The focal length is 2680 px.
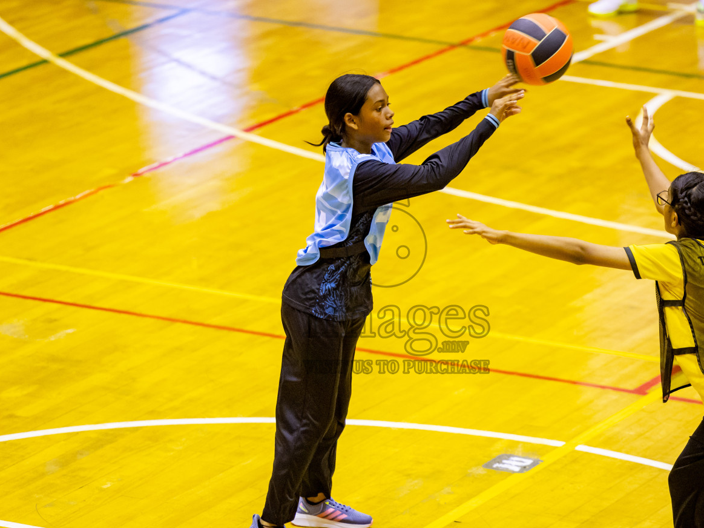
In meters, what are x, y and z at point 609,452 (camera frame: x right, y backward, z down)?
(1.26, -13.06, 0.92)

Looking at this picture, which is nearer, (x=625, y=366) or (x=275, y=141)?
(x=625, y=366)

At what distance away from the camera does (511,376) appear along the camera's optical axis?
14.6 metres

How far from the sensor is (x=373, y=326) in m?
15.9

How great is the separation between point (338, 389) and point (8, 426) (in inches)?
123

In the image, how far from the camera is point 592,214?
18322 millimetres

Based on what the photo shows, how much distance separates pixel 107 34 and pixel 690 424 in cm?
1340

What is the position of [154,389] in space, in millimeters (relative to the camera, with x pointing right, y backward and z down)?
(-1068, -14492, 674)

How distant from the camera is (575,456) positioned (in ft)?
42.6

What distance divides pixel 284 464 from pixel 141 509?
1.38m

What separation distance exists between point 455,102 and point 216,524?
10605 millimetres

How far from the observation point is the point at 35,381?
1468 centimetres

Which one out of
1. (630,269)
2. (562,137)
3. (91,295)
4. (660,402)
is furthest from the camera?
(562,137)

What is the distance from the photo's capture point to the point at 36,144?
21.2 m

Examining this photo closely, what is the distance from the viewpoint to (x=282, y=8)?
2709 cm

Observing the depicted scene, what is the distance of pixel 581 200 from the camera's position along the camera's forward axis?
61.5ft

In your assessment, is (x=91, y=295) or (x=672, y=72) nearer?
(x=91, y=295)

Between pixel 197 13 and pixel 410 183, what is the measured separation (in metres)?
16.7

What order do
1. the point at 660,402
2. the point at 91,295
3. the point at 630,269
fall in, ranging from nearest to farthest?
the point at 630,269, the point at 660,402, the point at 91,295

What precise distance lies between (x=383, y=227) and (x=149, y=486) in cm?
221

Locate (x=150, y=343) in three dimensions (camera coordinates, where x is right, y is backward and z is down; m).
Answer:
(-1.16, -15.47, 0.45)

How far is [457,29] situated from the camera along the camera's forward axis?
25579mm

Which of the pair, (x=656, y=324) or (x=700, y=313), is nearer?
(x=700, y=313)
